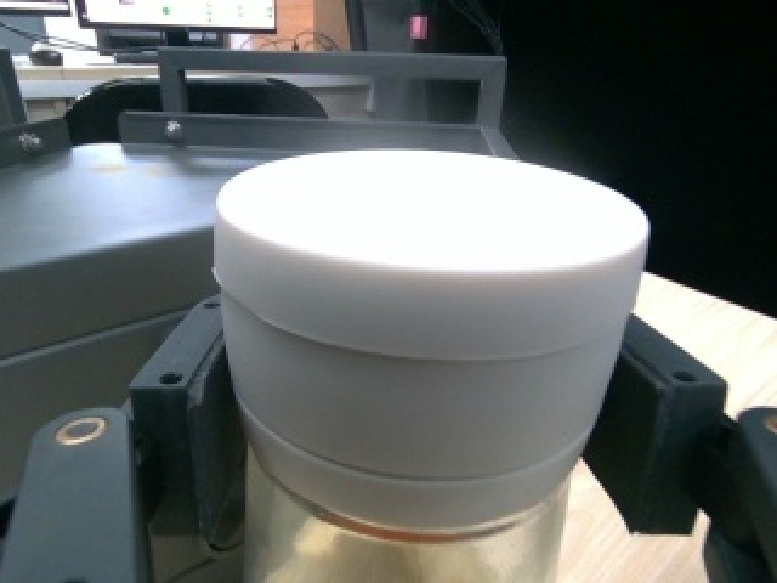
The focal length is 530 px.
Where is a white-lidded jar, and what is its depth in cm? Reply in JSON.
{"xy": [430, 353], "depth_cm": 5.9}
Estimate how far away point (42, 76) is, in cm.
124.3
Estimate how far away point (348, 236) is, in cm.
6.2
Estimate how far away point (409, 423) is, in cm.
6.4
